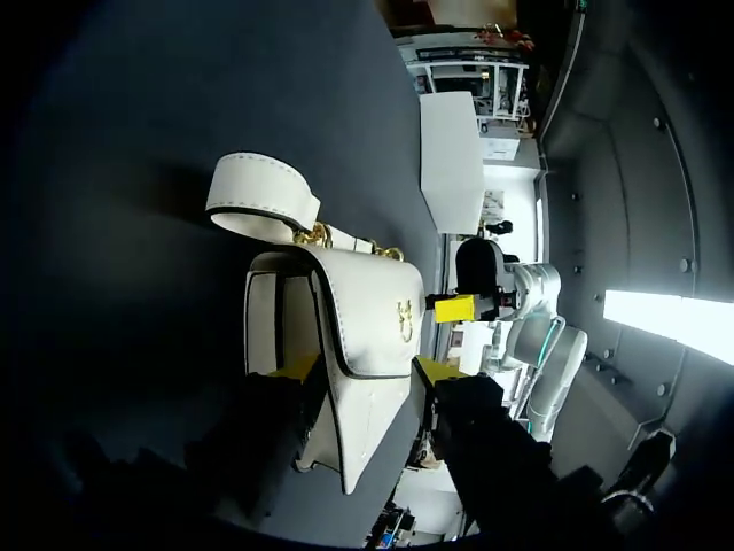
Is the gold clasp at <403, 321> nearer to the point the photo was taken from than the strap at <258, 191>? No.
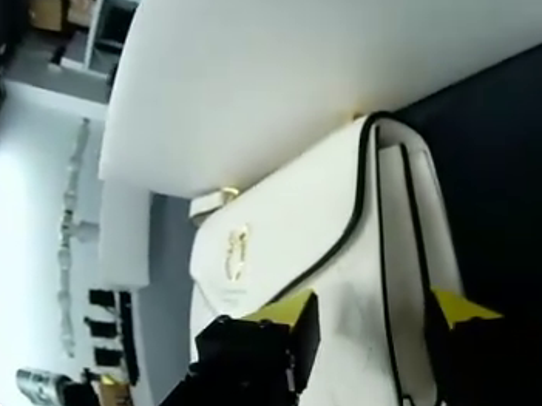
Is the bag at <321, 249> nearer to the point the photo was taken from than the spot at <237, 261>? Yes.
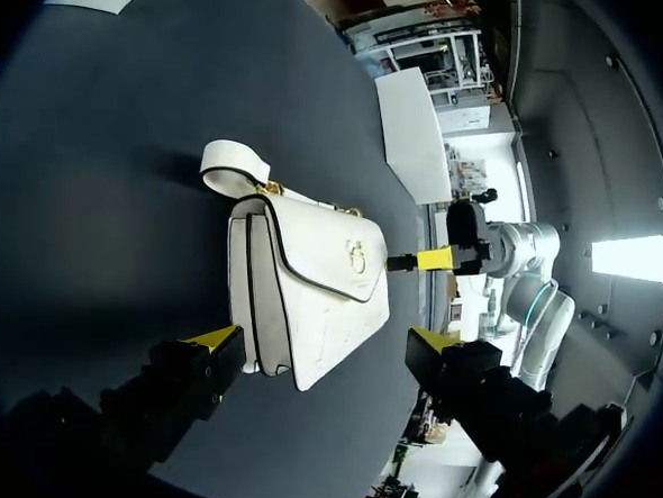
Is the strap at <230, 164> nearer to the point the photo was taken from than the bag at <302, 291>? Yes.
